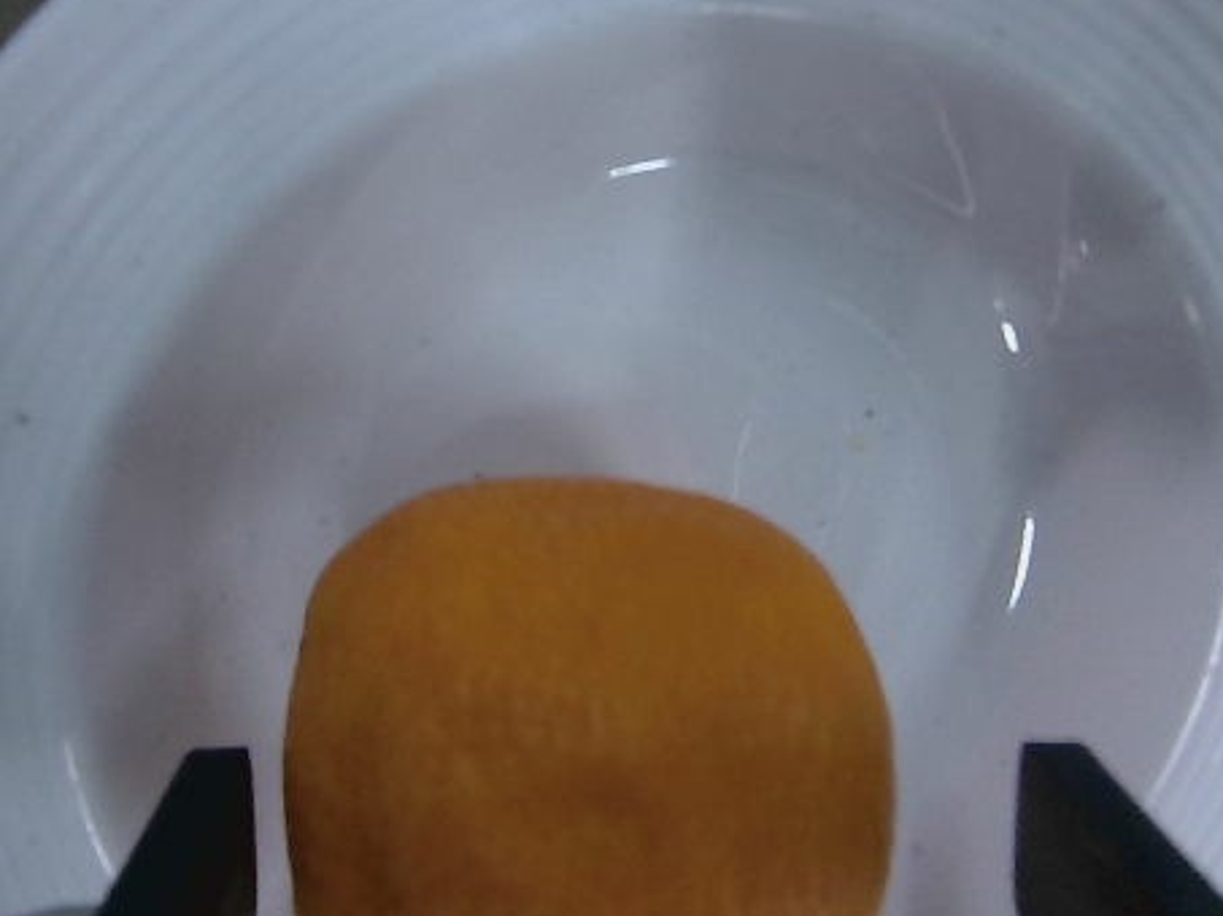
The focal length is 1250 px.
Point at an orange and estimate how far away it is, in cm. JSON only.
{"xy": [587, 744], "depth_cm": 13.3}
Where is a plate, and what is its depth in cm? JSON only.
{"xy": [803, 125], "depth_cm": 16.0}
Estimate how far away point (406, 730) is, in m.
0.135
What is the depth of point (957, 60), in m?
0.155
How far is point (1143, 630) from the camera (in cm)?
19.3
